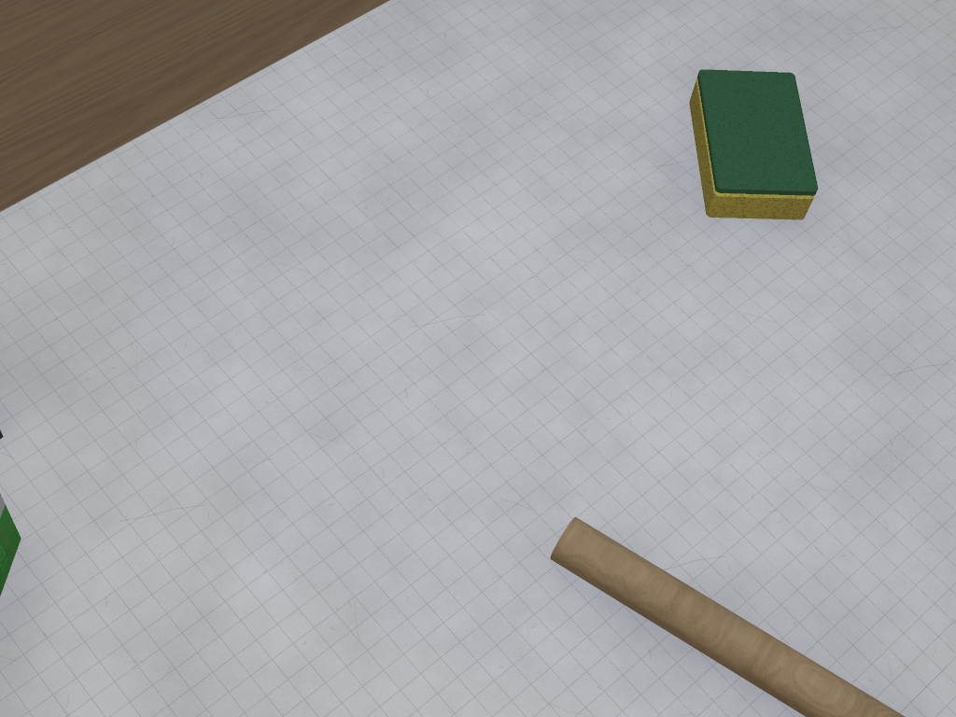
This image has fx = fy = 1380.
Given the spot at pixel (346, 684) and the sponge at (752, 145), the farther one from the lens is the sponge at (752, 145).
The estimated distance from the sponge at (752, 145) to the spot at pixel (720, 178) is four centimetres.
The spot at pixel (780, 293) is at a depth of eighty-one centimetres.
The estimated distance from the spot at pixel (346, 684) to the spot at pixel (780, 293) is thirty-four centimetres.
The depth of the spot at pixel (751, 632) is sixty-seven centimetres.
